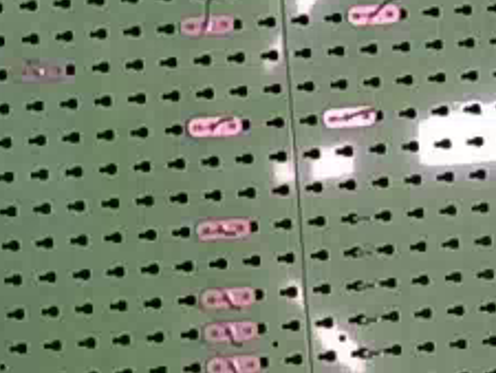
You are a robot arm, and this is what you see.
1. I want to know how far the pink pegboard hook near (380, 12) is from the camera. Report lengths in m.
About 0.804 m from the camera.
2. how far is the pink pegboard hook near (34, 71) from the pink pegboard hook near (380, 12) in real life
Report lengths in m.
Around 0.592 m, point to point.
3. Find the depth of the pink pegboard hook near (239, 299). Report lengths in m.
Depth: 0.775 m.
